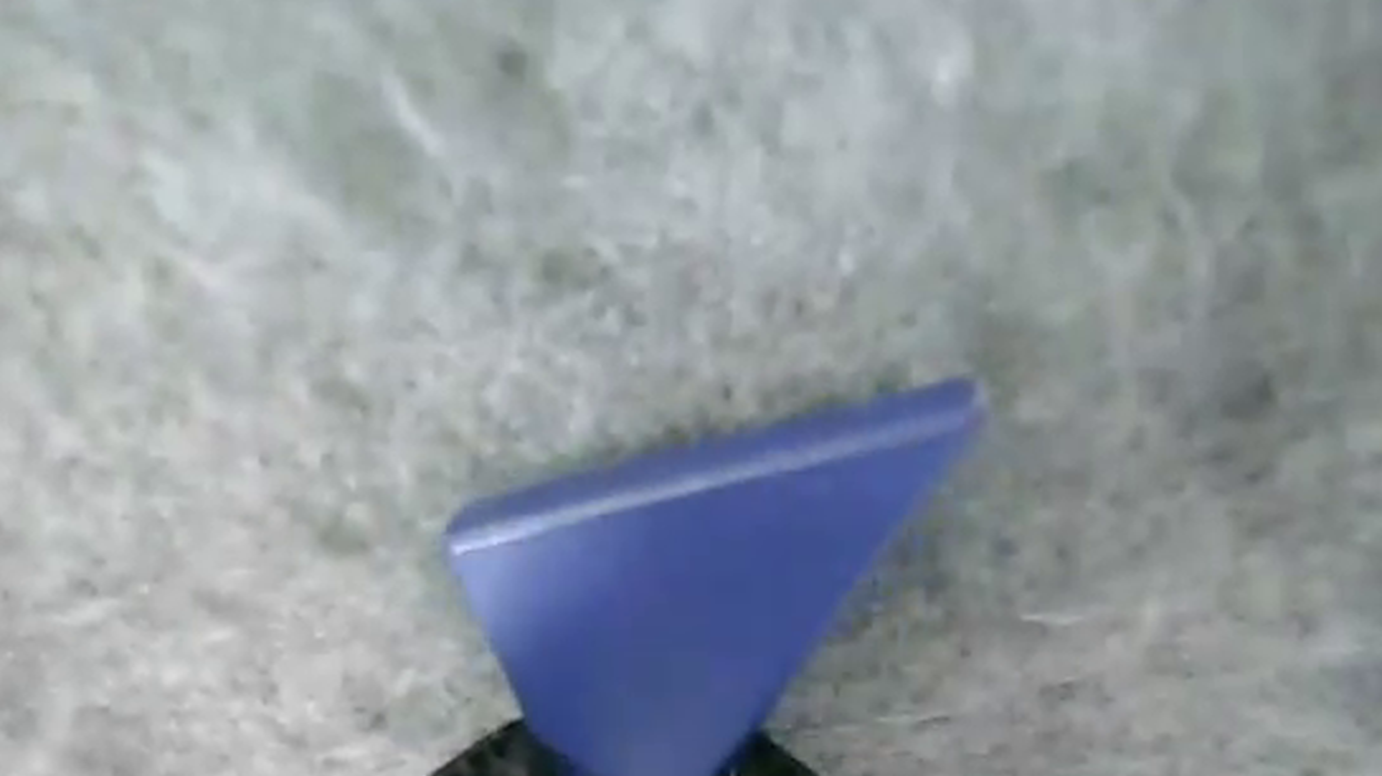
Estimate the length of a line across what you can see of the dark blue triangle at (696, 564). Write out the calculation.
Physical size: about 2.7 cm
Opposite edges: (570, 471), (811, 649)
Apparent size = sqrt((811 - 570)^2 + (649 - 471)^2) = 300 px
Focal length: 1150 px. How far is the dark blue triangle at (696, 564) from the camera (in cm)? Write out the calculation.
Distance = focal length * physical size / apparent size = 1150 * 2.7 / 300 = 10.3 cm
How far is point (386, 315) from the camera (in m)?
0.10
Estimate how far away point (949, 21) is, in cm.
8.3
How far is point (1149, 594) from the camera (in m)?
0.11
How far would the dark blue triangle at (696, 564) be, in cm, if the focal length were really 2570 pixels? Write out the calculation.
Distance = focal length * physical size / apparent size = 2570 * 2.7 / 300 = 23.1 cm
